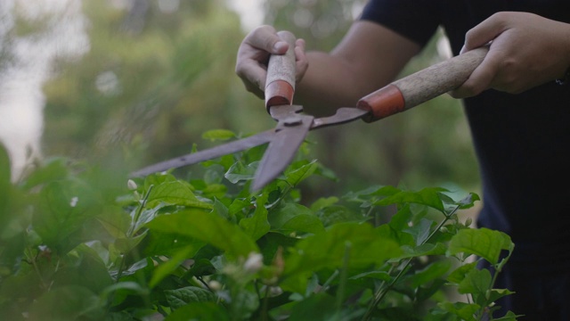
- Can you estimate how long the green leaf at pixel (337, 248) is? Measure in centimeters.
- 10.7cm
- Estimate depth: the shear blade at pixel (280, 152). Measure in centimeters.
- 109.9cm
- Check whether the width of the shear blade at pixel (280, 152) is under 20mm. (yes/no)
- no
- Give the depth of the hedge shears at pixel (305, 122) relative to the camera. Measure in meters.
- 1.203m
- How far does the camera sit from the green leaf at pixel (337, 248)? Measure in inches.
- 36.2in
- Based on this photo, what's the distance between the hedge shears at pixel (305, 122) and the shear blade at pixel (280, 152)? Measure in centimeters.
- 11.5cm
